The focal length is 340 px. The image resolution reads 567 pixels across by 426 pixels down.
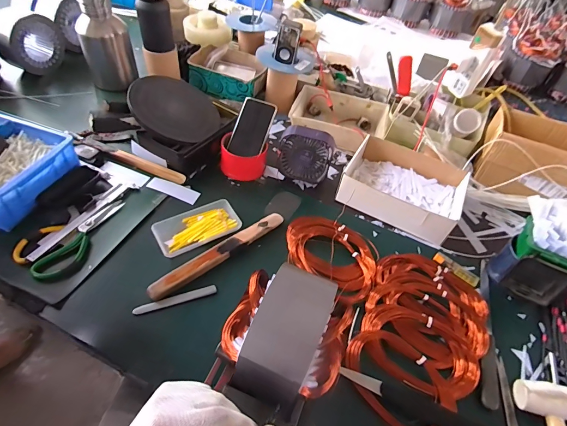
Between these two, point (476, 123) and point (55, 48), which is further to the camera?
point (55, 48)

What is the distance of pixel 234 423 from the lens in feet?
0.965

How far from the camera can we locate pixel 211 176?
2.507 feet

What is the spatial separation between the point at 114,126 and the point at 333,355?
1.927ft

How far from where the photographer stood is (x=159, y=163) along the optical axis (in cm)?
76.2

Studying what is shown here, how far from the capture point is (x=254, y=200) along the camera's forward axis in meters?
0.719

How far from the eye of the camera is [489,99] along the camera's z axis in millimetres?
875

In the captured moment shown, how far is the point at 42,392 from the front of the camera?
1.115 metres

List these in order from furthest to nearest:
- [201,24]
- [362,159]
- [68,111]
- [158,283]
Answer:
[201,24] → [68,111] → [362,159] → [158,283]

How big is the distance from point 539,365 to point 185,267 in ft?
1.987

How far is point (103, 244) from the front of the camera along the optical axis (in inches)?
23.72

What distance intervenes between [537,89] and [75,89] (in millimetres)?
1492

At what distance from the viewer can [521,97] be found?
1132 millimetres

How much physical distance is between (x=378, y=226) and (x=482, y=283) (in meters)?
0.226

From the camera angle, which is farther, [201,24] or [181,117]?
[201,24]

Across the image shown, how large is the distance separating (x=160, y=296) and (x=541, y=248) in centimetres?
62.9

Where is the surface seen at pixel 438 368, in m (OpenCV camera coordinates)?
(0.240, 0.240, 0.520)

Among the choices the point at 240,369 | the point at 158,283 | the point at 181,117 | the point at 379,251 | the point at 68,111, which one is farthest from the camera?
the point at 68,111

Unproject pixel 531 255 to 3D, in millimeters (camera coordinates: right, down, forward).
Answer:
(409, 71, 556)

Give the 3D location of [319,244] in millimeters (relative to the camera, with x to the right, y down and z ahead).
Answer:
(69, 61, 648)

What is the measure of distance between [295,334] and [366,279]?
11.26 inches

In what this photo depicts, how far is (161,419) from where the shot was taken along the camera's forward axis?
282 mm
